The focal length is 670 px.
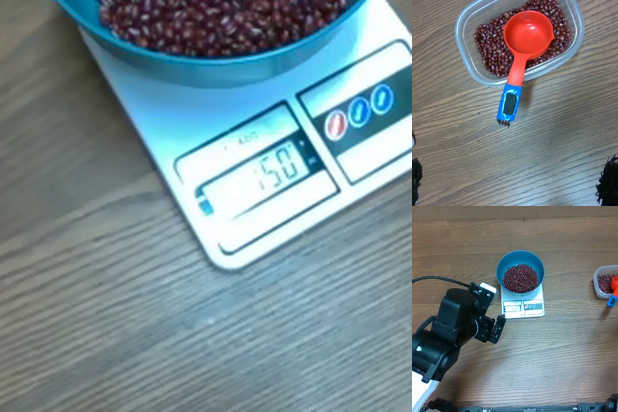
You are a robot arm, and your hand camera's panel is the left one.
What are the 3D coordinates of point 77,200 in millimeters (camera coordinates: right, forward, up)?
(-68, 358, 3)

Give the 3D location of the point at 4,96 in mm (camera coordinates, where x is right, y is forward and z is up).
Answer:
(-112, 376, 62)

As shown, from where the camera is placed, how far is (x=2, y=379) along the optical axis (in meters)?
0.335

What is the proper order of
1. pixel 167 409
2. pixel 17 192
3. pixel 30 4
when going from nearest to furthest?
pixel 167 409 → pixel 17 192 → pixel 30 4

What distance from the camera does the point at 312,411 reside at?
1.068ft

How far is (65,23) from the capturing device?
387 mm

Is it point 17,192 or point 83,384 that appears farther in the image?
point 17,192

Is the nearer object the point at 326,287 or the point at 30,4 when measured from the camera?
the point at 326,287

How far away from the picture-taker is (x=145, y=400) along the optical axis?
330mm

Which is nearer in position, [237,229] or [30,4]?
[237,229]

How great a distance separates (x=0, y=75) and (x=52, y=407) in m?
0.182

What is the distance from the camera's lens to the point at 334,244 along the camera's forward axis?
34.6cm

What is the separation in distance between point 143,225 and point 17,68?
0.386ft

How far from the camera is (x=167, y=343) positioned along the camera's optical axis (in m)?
0.337

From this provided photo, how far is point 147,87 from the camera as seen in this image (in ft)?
1.143

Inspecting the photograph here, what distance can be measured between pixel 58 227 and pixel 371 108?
6.89 inches

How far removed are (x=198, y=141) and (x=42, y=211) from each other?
0.091 meters

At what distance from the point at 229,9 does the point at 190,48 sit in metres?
0.028

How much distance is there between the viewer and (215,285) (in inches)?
13.50

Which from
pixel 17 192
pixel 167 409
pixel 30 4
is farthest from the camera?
pixel 30 4

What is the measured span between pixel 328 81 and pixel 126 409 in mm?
193

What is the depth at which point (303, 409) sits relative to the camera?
1.069ft

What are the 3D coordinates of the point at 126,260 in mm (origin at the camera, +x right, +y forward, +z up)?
(-40, 348, -28)
